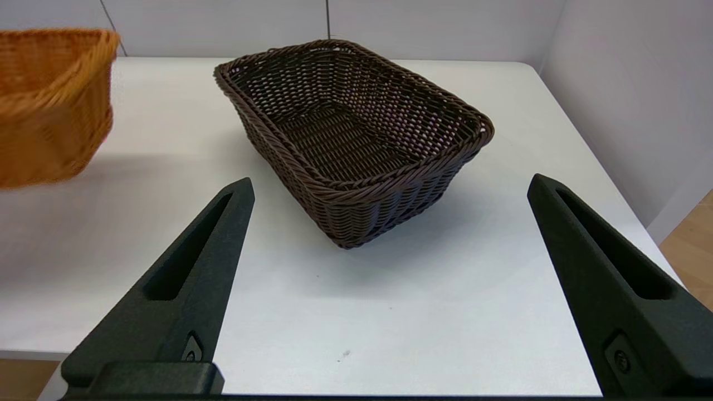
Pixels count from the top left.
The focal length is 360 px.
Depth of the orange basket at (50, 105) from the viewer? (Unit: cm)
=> Around 25.2 cm
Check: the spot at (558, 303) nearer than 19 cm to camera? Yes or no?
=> No
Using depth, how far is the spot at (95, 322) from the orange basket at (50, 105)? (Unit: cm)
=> Around 16.8 cm
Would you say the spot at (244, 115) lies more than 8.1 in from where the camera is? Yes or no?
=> Yes
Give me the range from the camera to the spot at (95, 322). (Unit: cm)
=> Around 28.4 cm
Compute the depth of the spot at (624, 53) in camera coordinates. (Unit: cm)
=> Around 43.3 cm
